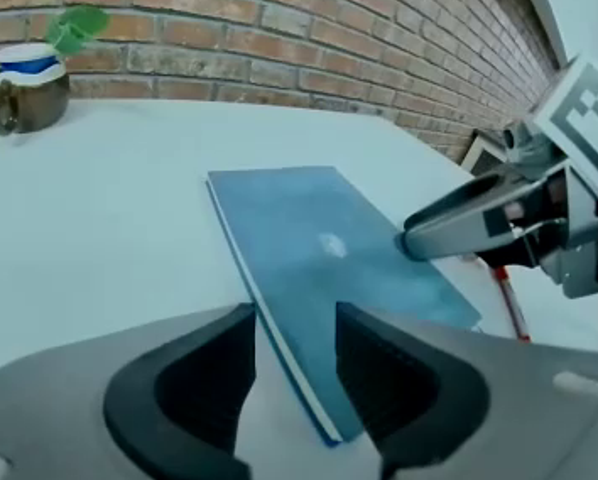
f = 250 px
Query: Nearer to camera: the spot at pixel (x=232, y=141), or the spot at pixel (x=499, y=328)? Answer in JSON.
Result: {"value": "spot at pixel (x=499, y=328)"}
Query: I need the actual distance from the spot at pixel (x=472, y=17) to the red pen at pixel (x=509, y=303), not the on-screen one. [cm] Answer in JSON.
Result: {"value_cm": 99.0}
Query: Relative to the red pen at pixel (x=509, y=303), how far back does the spot at pixel (x=472, y=17) sit, in cm? Answer in JSON.
Result: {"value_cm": 36.5}
Query: Is distance camera to the spot at pixel (x=108, y=262) smaller than 19 centimeters? Answer in JSON.
Result: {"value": true}
